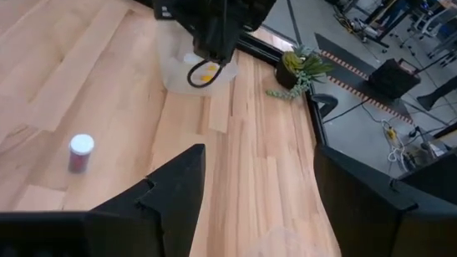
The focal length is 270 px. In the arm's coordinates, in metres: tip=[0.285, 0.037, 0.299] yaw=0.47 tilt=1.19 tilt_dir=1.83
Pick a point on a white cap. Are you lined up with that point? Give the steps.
White cap: pixel (83, 143)
Where the gripper would land if lowered vertically: below the picture
Error right in the picture ≈ -0.095 m
Error up in the picture ≈ 0.139 m
Picture right, in the arm's axes = (cos(yaw), sin(yaw)) = (cos(0.47), sin(0.47)) = (0.892, 0.453)
Picture up, in the arm's axes = (-sin(yaw), cos(yaw)) = (-0.453, 0.892)
Move = error right × picture right + error up × picture up = -0.095 × (0.892, 0.453) + 0.139 × (-0.453, 0.892) = (-0.148, 0.081) m
Target = tip + move = (0.285, 0.037) + (-0.148, 0.081) = (0.137, 0.118) m
Distance to move = √((-0.148)² + 0.081²) = 0.169 m
Lined up (within 0.02 m)? 0.169 ≥ 0.02, so no
